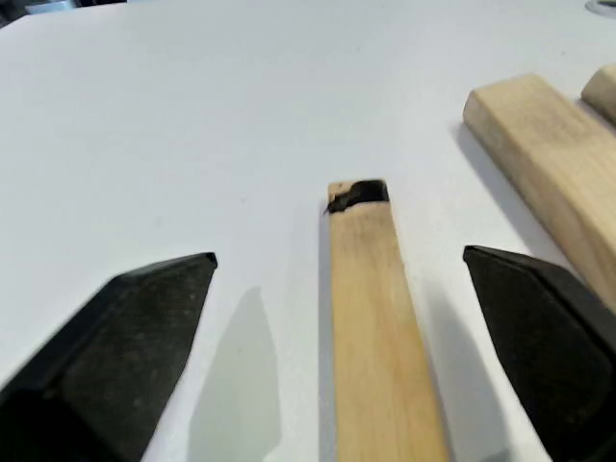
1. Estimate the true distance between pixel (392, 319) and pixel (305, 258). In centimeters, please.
5.2
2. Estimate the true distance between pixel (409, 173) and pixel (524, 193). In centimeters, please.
5.6
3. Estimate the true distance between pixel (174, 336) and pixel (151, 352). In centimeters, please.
0.9
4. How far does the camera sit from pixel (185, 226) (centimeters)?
15.8
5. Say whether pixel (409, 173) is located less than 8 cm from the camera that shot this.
no
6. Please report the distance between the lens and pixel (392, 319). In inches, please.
3.9
